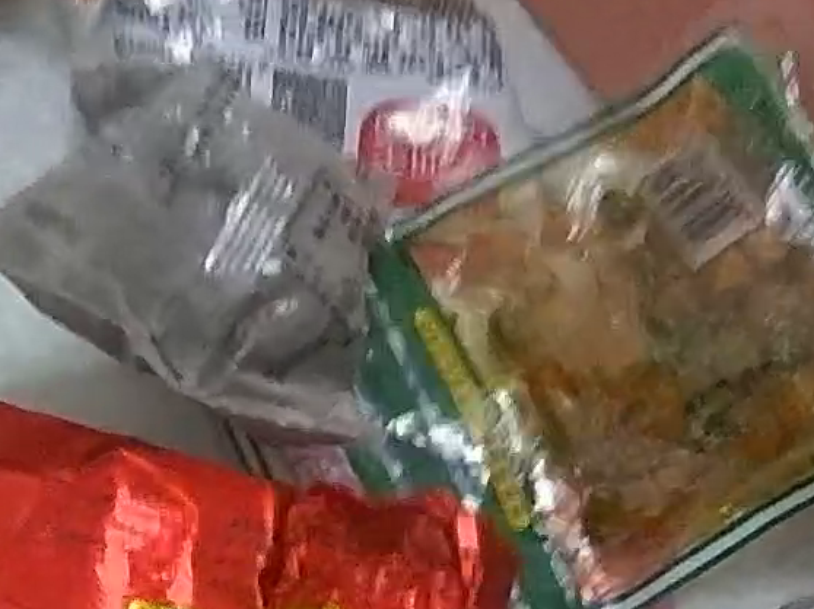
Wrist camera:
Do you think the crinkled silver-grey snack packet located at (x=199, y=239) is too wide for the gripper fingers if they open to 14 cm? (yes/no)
No.
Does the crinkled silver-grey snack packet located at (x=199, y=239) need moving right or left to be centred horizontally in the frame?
right
